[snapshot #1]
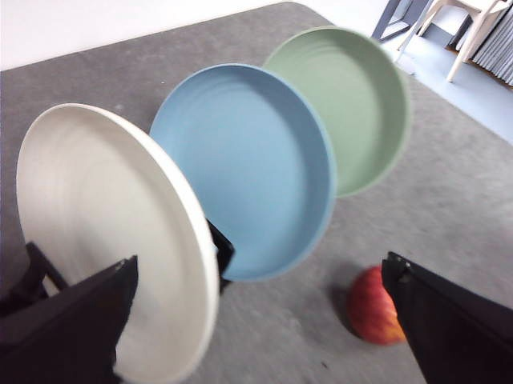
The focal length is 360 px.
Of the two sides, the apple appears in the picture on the right.
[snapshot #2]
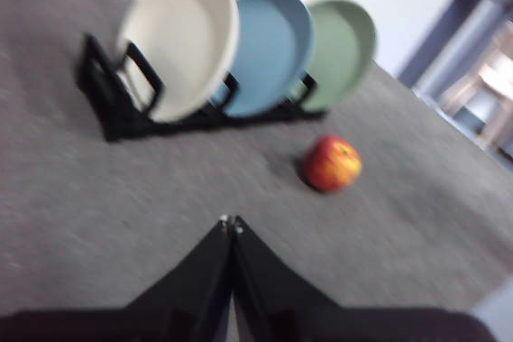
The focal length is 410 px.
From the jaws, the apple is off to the right as seen in the photo.
